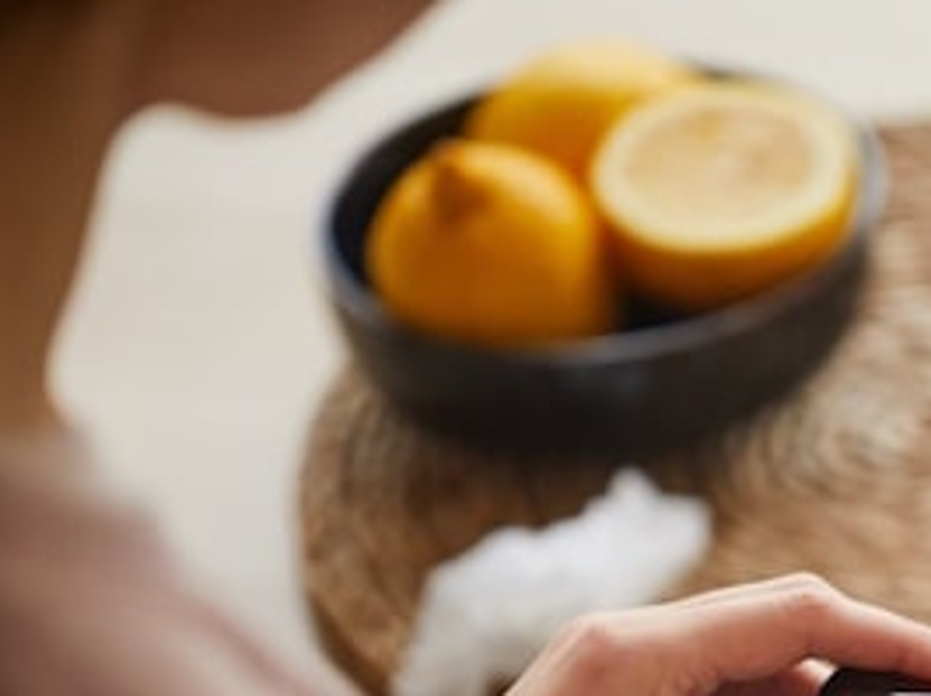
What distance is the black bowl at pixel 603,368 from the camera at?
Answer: I'd estimate 130.2 cm.
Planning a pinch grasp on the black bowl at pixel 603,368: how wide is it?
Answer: I'd say 15.8 cm.
